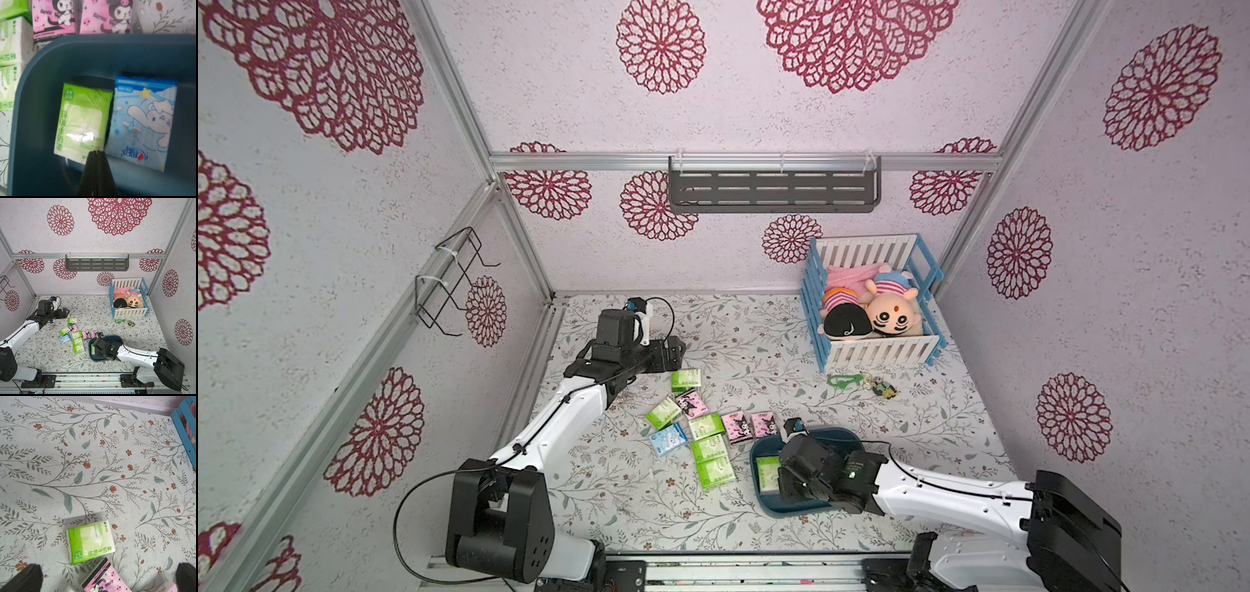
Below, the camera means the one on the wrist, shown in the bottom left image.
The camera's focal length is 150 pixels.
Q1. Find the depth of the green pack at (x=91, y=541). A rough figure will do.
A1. 0.25 m

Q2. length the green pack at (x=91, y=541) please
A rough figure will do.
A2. 0.08 m

